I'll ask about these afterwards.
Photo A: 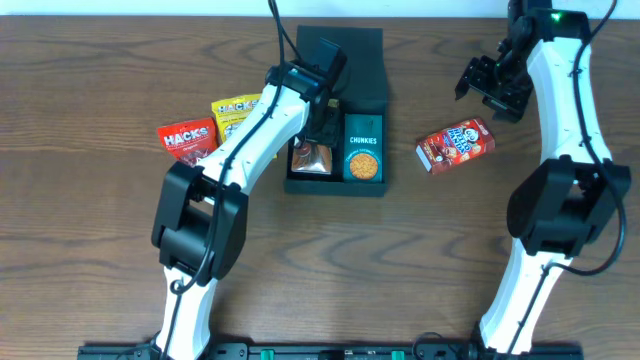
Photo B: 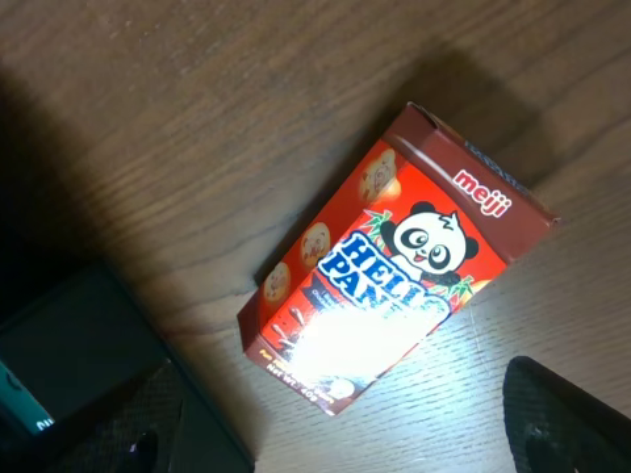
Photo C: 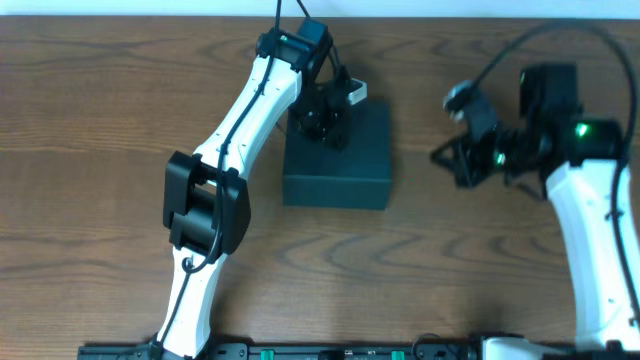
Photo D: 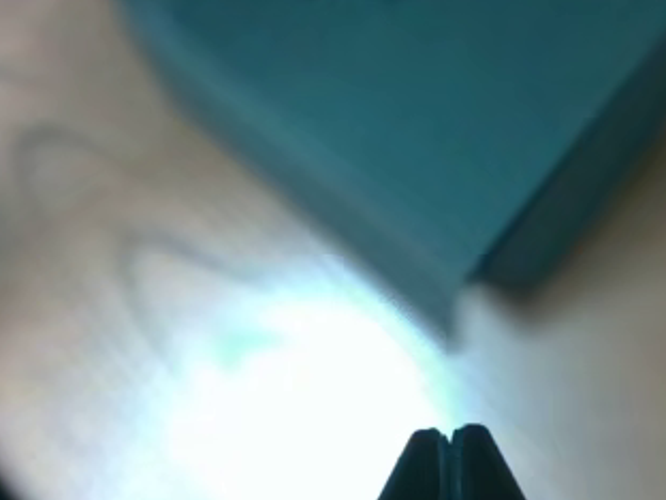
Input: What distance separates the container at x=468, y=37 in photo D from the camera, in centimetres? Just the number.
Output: 24.1
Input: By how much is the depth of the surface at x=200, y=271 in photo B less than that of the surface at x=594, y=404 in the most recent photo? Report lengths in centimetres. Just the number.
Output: 4.6
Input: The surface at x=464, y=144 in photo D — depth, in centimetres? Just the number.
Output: 23.9
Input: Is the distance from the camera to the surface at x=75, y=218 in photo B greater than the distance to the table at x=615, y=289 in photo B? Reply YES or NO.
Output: YES
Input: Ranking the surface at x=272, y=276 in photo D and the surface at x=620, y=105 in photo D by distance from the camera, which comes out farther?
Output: surface at x=272, y=276 in photo D
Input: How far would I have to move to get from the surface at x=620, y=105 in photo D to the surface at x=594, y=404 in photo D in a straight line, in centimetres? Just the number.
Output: 13.6
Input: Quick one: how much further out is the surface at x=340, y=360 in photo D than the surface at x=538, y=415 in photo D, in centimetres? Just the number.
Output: 5.0
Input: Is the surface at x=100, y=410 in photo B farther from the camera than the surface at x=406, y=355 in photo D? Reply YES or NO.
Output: NO
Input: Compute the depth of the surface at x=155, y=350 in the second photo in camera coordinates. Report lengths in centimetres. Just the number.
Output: 26.2
